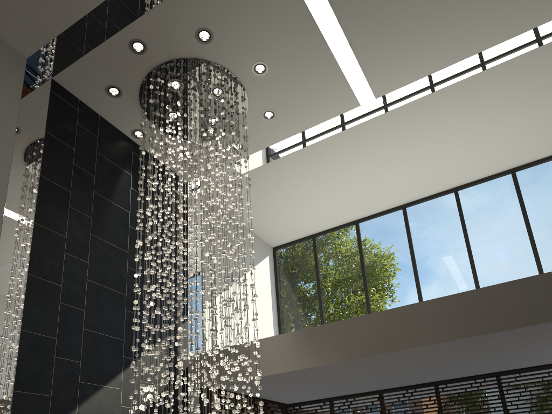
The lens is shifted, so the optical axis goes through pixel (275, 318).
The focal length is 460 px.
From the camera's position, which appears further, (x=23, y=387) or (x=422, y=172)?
(x=422, y=172)

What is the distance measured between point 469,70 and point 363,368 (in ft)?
12.4

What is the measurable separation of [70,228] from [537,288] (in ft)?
15.9

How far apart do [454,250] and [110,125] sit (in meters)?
5.37

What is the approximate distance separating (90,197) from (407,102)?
4051 millimetres

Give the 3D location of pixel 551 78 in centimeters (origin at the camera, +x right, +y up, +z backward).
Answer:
(336, 293, -566)

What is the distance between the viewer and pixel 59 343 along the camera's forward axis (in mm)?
4529

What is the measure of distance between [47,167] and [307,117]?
10.5 ft

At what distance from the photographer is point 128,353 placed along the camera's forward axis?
5.29m

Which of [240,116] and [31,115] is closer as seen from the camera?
[31,115]

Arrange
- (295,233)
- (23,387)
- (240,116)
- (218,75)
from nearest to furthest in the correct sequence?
(23,387) → (218,75) → (240,116) → (295,233)

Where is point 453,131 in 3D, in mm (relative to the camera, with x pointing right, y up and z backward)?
(2454, 2589, -6441)

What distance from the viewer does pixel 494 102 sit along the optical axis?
598 cm

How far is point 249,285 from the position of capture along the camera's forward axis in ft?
26.6

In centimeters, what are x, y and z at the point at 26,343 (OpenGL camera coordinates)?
(-227, -23, -423)

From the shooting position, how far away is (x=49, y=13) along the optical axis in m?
4.50

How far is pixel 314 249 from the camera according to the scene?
8.78 metres

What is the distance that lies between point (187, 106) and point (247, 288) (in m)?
3.18

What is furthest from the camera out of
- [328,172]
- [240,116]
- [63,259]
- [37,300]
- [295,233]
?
[295,233]

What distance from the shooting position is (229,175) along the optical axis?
4957mm

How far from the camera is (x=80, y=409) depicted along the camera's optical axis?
4.58 metres

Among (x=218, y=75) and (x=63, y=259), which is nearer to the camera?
(x=63, y=259)

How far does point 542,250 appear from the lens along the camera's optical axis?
682cm
